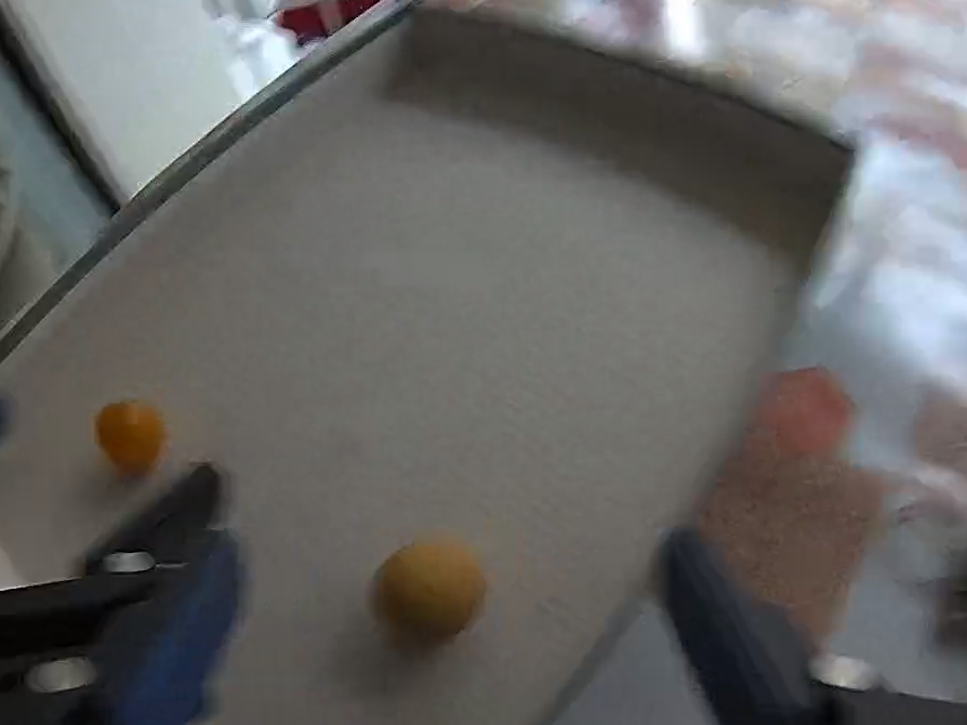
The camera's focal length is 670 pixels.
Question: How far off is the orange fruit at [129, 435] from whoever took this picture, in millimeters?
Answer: About 184 millimeters.

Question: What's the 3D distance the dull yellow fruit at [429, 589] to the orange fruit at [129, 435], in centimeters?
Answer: roughly 10.6 centimeters

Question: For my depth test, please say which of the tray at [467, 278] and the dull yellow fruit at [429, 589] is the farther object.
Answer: The tray is deeper.

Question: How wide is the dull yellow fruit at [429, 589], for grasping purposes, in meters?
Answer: 0.027 meters or so.

